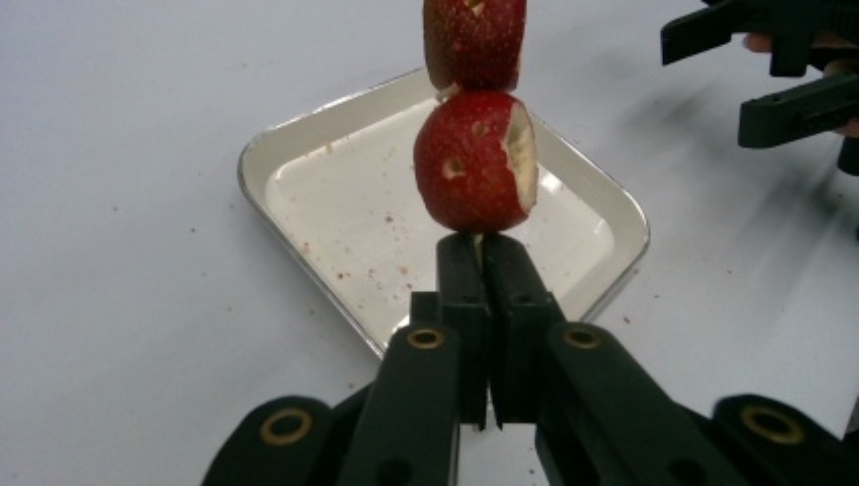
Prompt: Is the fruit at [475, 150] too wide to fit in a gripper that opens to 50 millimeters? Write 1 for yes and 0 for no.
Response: 0

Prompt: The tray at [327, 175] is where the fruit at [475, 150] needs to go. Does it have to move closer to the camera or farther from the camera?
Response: farther

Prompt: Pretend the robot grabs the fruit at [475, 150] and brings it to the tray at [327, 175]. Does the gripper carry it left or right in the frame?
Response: left

